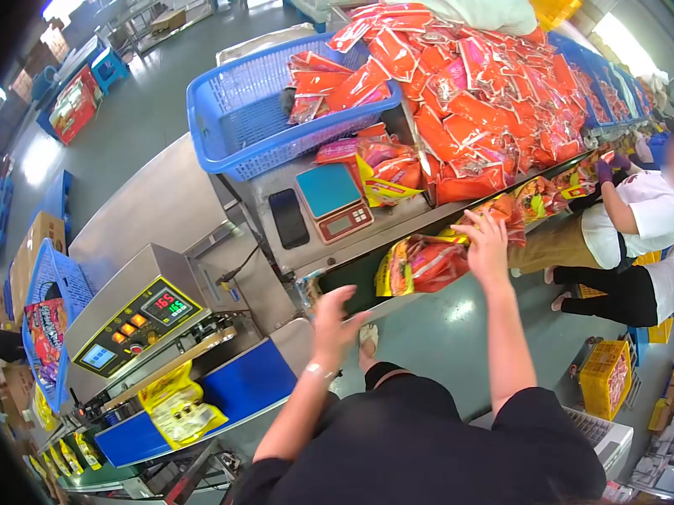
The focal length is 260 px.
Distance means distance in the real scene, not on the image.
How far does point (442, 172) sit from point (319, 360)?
654 mm

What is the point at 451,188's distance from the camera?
0.692 metres

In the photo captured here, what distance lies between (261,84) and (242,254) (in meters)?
0.597

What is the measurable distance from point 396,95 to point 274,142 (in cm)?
35.8

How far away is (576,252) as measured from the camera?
73.2 cm

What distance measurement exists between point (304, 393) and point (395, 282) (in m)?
0.299

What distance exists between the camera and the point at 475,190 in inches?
26.69

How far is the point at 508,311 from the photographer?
34.9 centimetres

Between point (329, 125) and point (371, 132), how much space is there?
0.560 feet

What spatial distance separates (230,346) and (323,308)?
0.412 m

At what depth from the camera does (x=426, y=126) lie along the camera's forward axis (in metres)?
0.661

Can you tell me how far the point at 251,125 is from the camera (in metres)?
0.777

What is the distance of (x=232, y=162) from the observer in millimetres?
570

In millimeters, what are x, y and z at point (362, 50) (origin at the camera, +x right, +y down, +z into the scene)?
(66, -660, 650)

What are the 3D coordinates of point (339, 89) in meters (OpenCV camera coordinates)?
(-0.002, -0.490, 0.668)

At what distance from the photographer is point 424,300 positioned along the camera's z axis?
1.303 metres

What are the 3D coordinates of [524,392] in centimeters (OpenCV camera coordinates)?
(27.6, 21.3, 27.0)

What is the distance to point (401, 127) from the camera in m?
0.741
